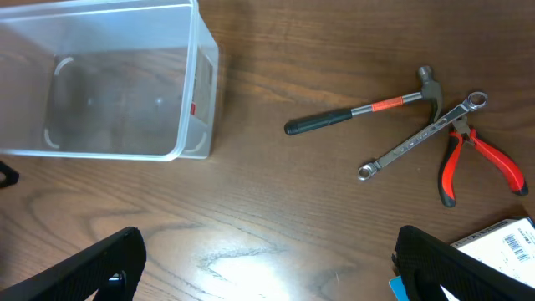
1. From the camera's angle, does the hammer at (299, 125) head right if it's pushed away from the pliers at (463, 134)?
no
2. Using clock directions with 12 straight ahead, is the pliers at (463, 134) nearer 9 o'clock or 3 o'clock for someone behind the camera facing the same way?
3 o'clock
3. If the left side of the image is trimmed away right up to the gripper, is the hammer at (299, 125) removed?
no
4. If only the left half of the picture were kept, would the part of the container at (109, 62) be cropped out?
no
